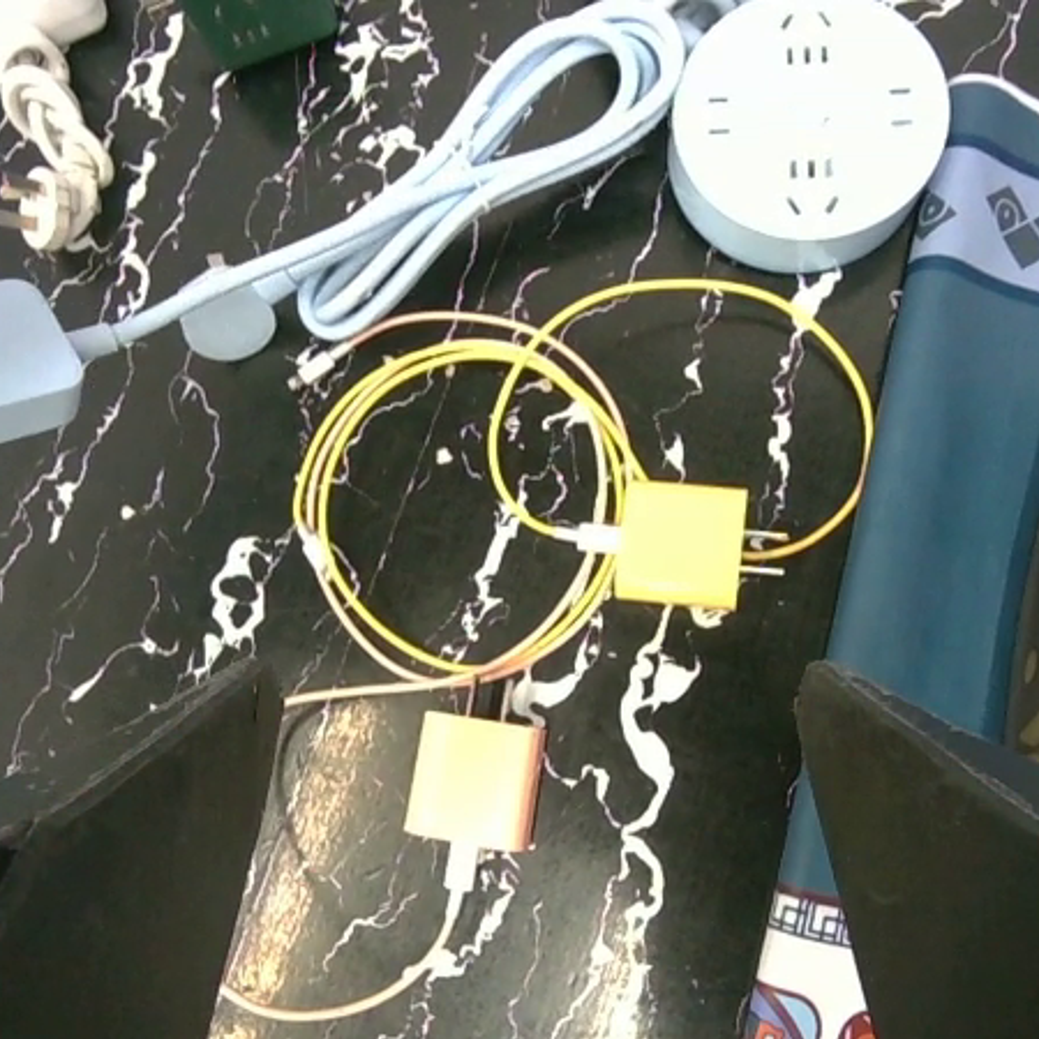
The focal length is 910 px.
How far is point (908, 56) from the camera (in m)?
0.329
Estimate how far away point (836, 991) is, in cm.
29.1
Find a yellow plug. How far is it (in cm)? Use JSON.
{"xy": [679, 555], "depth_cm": 30.8}
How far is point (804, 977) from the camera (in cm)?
29.1
